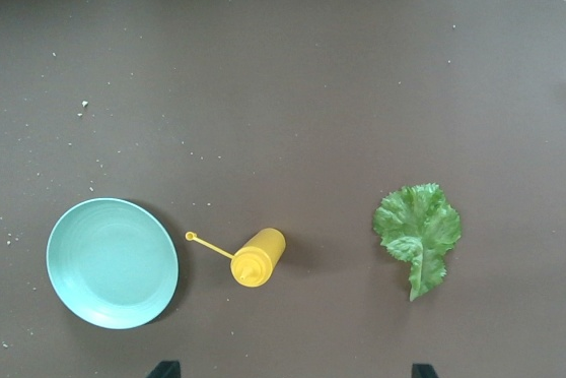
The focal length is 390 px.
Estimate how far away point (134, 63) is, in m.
0.553
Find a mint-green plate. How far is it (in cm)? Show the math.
Pixel: (113, 267)
Edges: (47, 263), (178, 263)
Size in the image = 178 - 47 = 131 px
Physical size ≈ 19.6 cm
Distance = focal length · physical size / size in the image = 390 · 19.6 / 131 = 58.4 cm
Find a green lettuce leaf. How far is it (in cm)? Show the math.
Pixel: (417, 223)
Edges: (400, 191), (443, 275)
Size in the image = √((443 - 400)² + (275 - 191)²) = 94 px
Physical size ≈ 14.0 cm
Distance = focal length · physical size / size in the image = 390 · 14.0 / 94 = 58.1 cm
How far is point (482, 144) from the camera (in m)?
0.553
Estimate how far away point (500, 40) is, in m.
0.531
